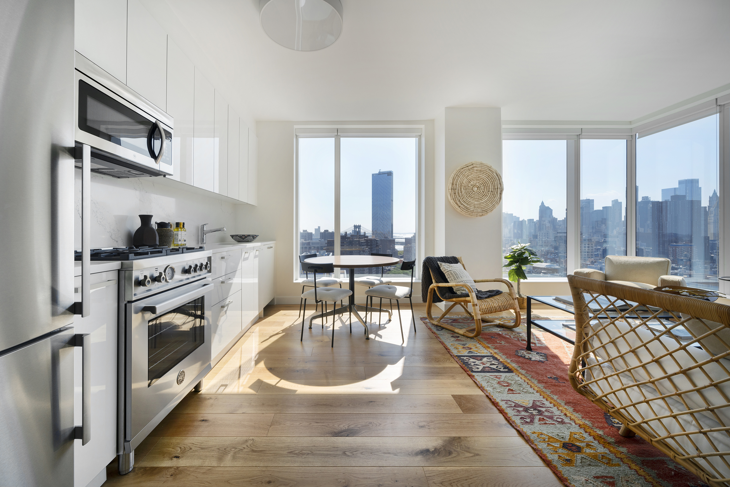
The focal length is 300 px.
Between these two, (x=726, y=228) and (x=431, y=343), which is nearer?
(x=431, y=343)

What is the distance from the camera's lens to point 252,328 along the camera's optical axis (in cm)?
329

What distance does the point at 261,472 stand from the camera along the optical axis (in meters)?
1.31

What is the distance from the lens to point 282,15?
81.4 inches

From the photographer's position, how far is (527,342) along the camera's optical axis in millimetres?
2721

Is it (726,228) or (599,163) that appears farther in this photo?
(599,163)

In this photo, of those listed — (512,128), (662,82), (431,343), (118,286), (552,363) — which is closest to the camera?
(118,286)

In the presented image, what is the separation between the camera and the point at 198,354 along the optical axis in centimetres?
188

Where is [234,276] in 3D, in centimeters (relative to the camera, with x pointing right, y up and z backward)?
(-116, -29, -266)

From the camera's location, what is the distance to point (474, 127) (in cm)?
404

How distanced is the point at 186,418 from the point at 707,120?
6146 mm

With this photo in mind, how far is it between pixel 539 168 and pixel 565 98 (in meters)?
1.12

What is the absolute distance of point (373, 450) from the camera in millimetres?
1442

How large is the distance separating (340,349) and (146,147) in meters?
2.08

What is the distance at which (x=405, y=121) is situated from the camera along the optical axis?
178 inches

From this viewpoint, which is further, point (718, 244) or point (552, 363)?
point (718, 244)

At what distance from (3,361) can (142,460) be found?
108 centimetres

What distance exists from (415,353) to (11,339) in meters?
2.41

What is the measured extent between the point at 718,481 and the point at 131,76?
302cm

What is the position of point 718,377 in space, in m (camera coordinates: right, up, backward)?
(1.11, -0.42, -0.95)

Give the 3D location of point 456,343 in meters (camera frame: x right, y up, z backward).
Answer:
(0.87, -0.95, -2.85)

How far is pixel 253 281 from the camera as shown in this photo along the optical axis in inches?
128

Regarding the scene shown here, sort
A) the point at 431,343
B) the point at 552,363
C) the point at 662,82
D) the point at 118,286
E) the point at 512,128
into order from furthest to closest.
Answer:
the point at 512,128
the point at 662,82
the point at 431,343
the point at 552,363
the point at 118,286
